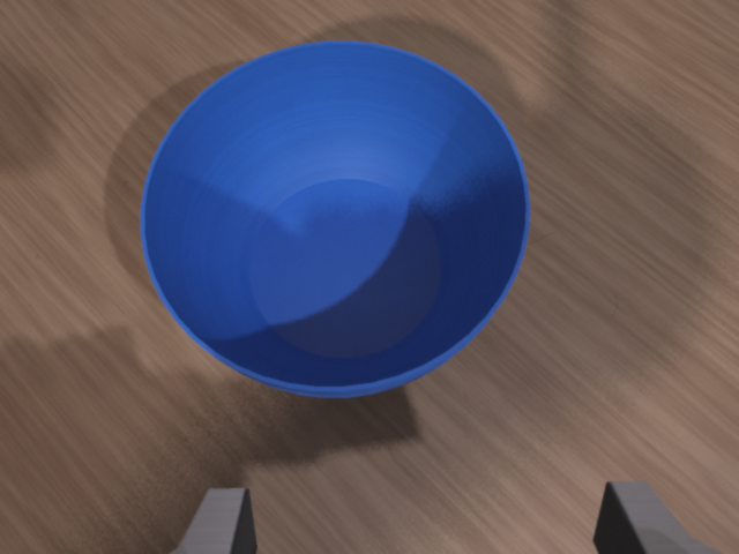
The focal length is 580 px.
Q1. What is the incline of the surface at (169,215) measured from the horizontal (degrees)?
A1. 83

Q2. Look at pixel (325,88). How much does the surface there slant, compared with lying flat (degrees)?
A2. 81

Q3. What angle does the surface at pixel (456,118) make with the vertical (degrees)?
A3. 7

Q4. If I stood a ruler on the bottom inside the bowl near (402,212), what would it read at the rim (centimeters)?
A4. 5.1

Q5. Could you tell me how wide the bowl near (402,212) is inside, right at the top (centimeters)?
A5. 10.4

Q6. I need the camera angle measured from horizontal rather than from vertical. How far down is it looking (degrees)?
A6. 70

